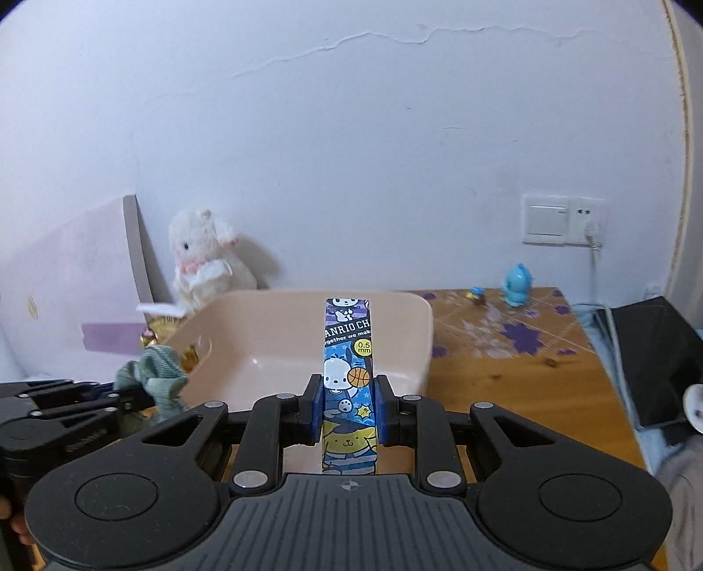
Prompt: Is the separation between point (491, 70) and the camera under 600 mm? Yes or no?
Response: yes

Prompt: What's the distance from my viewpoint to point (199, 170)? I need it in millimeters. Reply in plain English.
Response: Measured from the camera, point (199, 170) is 554 mm away.

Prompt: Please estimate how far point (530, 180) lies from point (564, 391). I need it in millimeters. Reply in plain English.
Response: The segment joining point (530, 180) and point (564, 391) has a length of 342 mm.

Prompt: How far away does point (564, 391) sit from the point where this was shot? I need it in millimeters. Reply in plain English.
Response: Relative to the camera, point (564, 391) sits at a depth of 338 mm.

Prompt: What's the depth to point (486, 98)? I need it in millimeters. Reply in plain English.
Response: The distance between the lens and point (486, 98) is 406 mm.

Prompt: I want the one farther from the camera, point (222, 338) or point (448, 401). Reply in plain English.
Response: Looking at point (222, 338) and point (448, 401), the one further back is point (222, 338).

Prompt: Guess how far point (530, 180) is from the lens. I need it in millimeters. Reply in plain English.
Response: Along the camera's viewing axis, point (530, 180) is 460 mm out.

